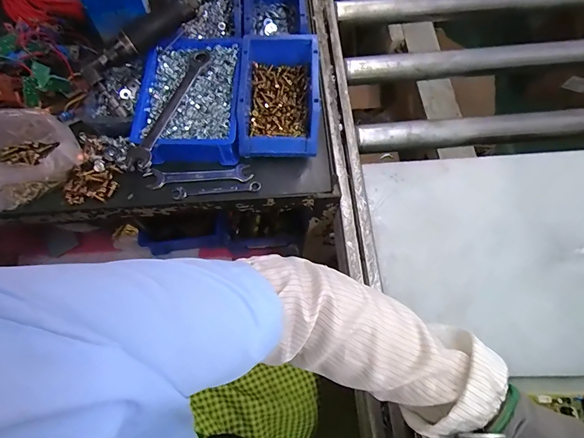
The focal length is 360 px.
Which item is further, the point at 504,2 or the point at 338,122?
the point at 504,2

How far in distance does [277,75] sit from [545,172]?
1.416 feet

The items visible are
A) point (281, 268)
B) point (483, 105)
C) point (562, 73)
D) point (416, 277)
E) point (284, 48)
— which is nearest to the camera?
point (281, 268)

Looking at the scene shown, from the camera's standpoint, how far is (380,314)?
0.321 metres

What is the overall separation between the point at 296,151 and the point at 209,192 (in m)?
0.138

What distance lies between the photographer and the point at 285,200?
1.726 ft

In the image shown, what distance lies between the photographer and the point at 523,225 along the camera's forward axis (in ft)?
1.741

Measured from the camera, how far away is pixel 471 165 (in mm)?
571

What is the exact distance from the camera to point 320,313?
0.309m

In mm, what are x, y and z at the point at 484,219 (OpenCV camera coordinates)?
(272, 1, 534)

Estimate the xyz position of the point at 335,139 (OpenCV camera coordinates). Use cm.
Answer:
(6.7, -12.4, 57.1)

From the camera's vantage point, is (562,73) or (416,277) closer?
(416,277)

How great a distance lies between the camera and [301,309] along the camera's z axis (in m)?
0.304

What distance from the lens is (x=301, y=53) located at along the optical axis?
0.565m

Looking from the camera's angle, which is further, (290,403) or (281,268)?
(290,403)

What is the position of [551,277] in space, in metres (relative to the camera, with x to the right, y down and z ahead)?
(0.339, 0.076, 0.497)

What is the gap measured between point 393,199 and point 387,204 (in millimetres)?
13

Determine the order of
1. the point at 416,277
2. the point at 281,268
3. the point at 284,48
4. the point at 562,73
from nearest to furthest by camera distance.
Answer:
the point at 281,268 < the point at 416,277 < the point at 284,48 < the point at 562,73

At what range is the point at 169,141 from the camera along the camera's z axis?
487 millimetres

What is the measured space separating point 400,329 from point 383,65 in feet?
1.646

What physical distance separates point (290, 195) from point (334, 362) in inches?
10.09

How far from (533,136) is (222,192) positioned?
20.76 inches

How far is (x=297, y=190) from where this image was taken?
52.9 cm
